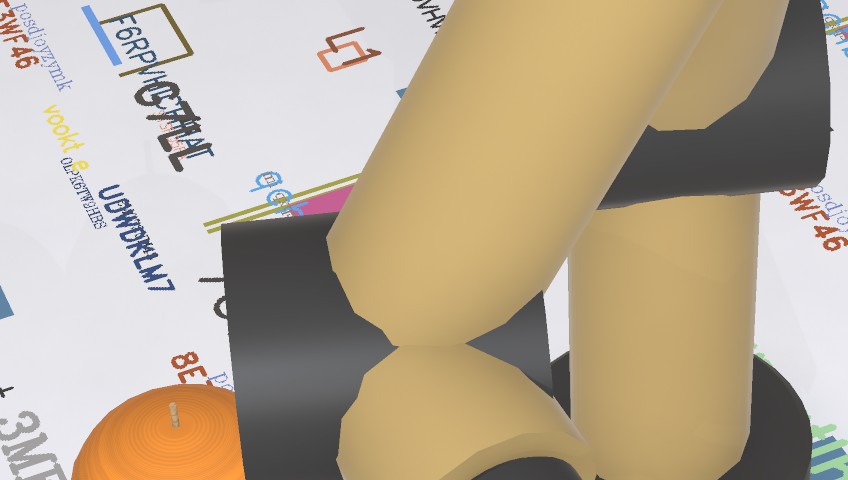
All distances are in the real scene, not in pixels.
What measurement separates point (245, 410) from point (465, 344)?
0.065m

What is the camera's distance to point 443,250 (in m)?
0.775

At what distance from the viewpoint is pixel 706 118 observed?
0.855 m

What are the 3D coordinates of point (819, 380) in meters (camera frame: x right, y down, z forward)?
(0.150, 0.053, 1.071)

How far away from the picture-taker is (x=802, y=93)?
2.820 feet

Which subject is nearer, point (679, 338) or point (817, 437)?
point (679, 338)

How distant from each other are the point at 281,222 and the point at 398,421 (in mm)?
79

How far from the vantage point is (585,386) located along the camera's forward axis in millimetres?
972

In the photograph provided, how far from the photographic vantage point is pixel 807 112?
863mm

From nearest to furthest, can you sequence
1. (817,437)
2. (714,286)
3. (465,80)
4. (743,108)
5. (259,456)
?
(465,80), (259,456), (743,108), (714,286), (817,437)

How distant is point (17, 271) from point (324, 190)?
130mm

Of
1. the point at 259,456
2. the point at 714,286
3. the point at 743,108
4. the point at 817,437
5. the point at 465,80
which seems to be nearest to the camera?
the point at 465,80

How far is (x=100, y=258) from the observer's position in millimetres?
1141

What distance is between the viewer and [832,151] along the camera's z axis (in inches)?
45.94

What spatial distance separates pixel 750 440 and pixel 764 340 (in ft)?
0.304

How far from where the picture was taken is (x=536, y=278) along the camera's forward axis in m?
0.789

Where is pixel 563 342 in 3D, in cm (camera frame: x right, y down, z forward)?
(5.4, 4.0, 109.3)

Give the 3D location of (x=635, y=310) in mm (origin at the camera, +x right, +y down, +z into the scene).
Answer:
(69, 23, 927)

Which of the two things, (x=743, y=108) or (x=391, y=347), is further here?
(x=743, y=108)

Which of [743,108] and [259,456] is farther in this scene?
[743,108]

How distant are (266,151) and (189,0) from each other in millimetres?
112

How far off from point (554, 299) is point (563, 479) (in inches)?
13.34

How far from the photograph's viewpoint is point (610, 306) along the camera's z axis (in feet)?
3.061
